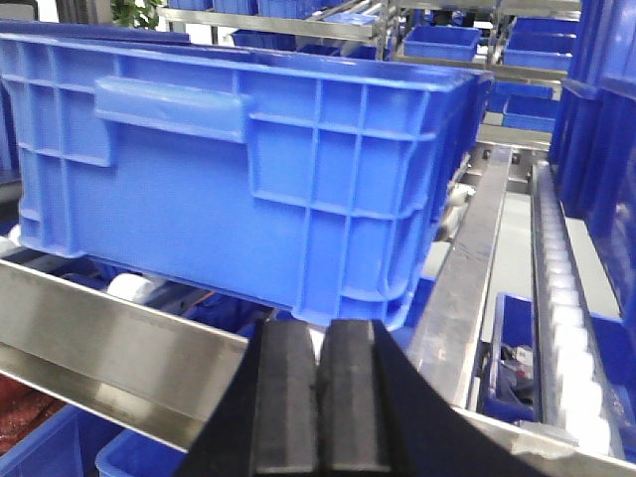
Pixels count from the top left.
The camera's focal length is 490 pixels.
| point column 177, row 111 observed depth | 30cm |
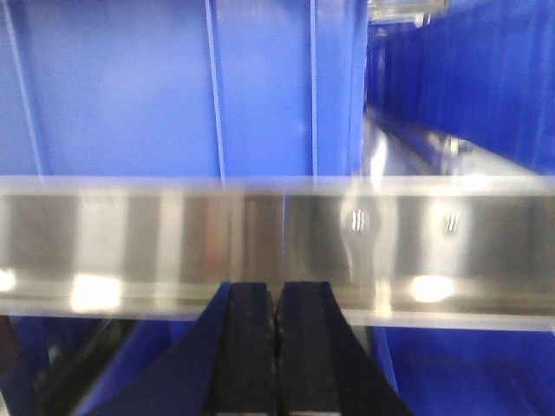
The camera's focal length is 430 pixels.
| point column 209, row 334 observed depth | 9cm |
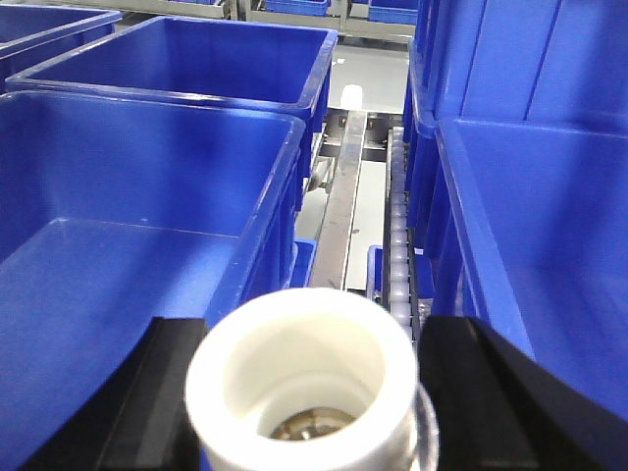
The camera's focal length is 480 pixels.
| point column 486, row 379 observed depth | 9cm |
